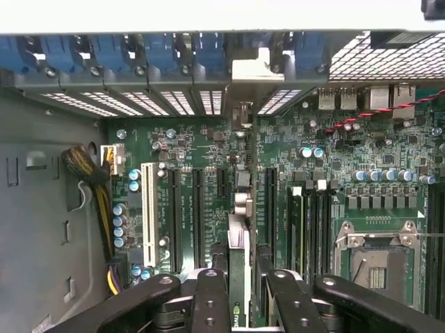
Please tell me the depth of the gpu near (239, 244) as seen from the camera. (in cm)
13.8 cm.
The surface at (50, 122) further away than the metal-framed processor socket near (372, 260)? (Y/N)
N.
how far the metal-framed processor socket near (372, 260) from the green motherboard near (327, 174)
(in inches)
3.3 in.
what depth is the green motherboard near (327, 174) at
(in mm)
232 mm.
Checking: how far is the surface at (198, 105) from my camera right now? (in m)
0.178 m.
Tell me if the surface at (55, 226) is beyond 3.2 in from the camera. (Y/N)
Y.
